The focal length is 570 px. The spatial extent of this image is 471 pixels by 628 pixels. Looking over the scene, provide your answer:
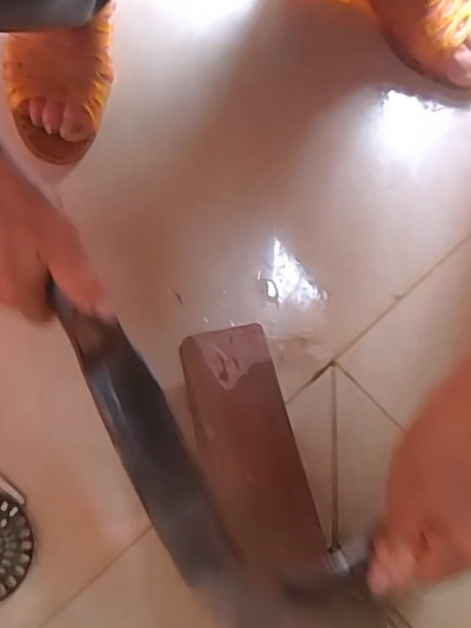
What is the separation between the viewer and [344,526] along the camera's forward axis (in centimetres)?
39.7

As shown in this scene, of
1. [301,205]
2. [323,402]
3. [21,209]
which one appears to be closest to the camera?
[21,209]

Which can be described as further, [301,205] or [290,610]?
[301,205]

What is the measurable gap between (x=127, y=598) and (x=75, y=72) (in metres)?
0.392

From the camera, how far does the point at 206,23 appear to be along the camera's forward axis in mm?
522

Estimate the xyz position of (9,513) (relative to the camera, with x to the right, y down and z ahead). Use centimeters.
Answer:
(-15.4, 13.6, 37.1)

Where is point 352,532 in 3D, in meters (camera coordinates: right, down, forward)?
(0.077, 0.147, 0.396)

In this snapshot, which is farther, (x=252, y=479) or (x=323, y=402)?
(x=323, y=402)

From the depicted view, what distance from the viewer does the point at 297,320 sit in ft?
1.459

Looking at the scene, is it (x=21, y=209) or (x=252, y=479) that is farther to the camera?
(x=252, y=479)

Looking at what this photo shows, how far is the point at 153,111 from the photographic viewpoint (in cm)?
49.4

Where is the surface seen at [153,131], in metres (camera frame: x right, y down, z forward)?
(-0.070, -0.155, 0.486)

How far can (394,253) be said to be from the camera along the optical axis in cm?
46.5

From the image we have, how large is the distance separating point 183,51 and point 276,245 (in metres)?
0.204

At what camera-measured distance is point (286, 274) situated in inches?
17.83

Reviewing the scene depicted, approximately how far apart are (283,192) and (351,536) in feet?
0.867

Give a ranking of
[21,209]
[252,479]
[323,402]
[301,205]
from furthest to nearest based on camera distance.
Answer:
[301,205]
[323,402]
[252,479]
[21,209]

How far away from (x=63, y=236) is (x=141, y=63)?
0.874 ft

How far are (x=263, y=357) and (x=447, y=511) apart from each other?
0.126 m

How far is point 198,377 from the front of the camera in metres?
0.349

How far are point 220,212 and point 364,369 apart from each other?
162 millimetres

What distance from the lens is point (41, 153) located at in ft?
1.521

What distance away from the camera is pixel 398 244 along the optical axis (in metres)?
0.468
